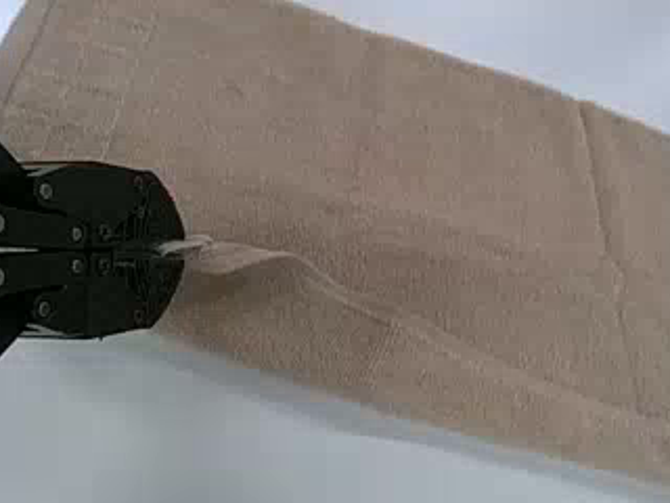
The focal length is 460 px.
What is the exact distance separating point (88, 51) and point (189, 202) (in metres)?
0.119

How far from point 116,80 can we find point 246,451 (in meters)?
0.224

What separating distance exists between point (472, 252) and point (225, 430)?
0.598 feet

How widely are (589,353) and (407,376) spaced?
130 mm

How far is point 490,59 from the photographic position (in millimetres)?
381

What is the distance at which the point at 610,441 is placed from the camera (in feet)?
0.877

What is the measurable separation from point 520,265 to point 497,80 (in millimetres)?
166

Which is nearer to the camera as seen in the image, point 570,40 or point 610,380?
point 610,380

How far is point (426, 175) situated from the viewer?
0.308m

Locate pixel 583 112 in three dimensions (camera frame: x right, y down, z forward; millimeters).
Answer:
(213, -120, 386)

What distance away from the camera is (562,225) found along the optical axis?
326 millimetres

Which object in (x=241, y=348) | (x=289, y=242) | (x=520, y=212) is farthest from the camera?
(x=520, y=212)

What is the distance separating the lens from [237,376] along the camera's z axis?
0.224 m

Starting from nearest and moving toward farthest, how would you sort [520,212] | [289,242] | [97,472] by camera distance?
1. [97,472]
2. [289,242]
3. [520,212]

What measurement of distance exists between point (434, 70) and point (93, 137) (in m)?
0.249

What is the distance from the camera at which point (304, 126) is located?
296mm

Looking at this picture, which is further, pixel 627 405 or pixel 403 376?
pixel 627 405

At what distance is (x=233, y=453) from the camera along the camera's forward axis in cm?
21.0

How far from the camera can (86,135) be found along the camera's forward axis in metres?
0.251

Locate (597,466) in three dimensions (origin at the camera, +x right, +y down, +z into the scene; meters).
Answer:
(0.151, 0.124, 0.259)

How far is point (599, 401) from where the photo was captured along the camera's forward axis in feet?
0.907

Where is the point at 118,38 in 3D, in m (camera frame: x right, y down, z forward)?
(-0.137, -0.134, 0.283)

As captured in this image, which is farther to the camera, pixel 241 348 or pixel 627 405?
pixel 627 405
